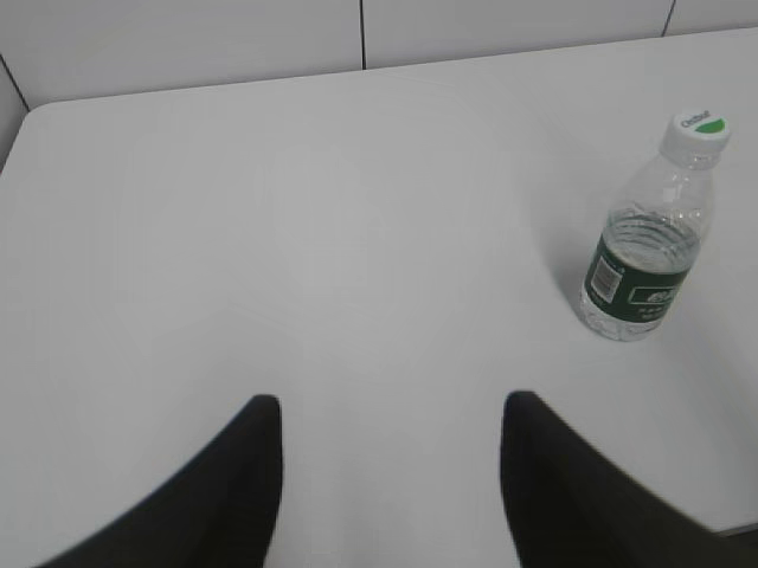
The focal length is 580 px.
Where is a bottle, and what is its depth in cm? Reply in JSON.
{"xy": [646, 249], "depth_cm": 36.6}
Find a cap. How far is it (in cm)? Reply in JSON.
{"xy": [698, 129], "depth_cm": 33.7}
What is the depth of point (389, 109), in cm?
68.1
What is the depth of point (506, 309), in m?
0.47
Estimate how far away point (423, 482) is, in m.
0.37
